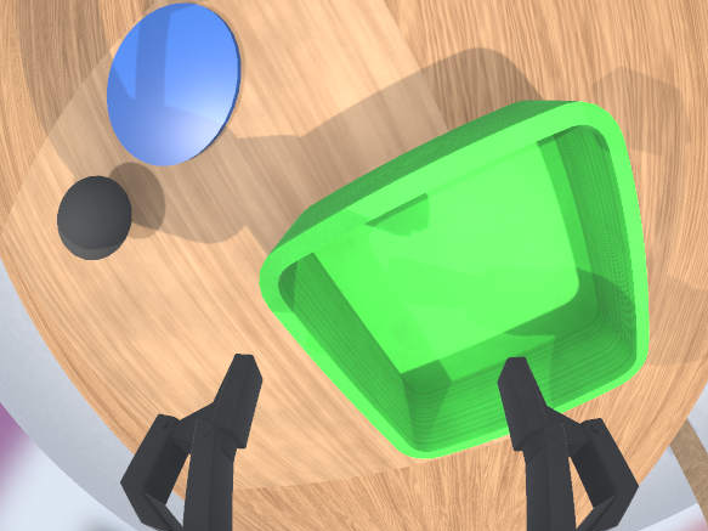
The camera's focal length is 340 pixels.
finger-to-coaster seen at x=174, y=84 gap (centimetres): 16.4
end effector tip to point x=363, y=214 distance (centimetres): 5.1
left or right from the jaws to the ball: left
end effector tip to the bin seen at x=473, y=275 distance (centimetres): 8.8
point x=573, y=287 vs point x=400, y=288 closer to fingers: point x=400, y=288
